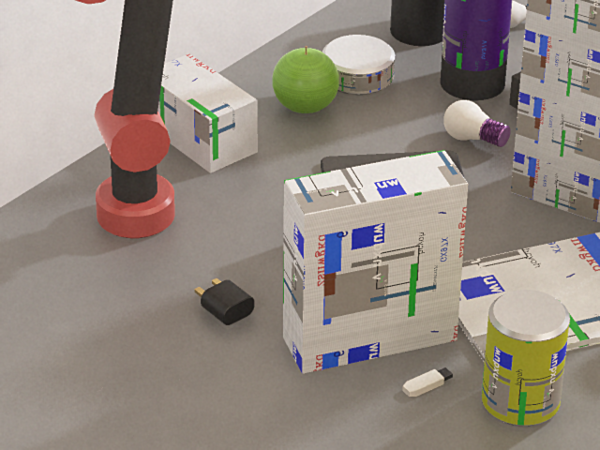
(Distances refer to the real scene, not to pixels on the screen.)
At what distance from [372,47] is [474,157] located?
208 mm

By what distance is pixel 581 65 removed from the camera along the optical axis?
2.058 meters

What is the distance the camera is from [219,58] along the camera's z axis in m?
2.645

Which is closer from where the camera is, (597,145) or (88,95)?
(597,145)

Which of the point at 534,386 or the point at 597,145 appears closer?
the point at 534,386

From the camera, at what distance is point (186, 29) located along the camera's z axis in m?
2.562

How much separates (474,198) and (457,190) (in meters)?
0.309

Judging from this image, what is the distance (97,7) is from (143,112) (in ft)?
1.294

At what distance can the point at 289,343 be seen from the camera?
6.471 ft

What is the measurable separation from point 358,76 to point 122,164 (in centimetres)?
37.9

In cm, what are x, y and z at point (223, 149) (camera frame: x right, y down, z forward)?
(-8.3, -8.2, 221.3)

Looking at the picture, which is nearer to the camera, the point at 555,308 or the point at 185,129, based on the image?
the point at 555,308

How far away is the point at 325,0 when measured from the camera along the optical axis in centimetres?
279.1

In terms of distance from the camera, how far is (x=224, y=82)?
7.343 ft

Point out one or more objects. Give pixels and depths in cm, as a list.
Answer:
- plug [226, 301]: 199.9 cm

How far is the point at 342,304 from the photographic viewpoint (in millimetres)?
1913

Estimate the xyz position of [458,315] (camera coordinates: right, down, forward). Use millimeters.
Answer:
(157, 90, 2008)

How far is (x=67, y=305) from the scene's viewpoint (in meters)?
2.030
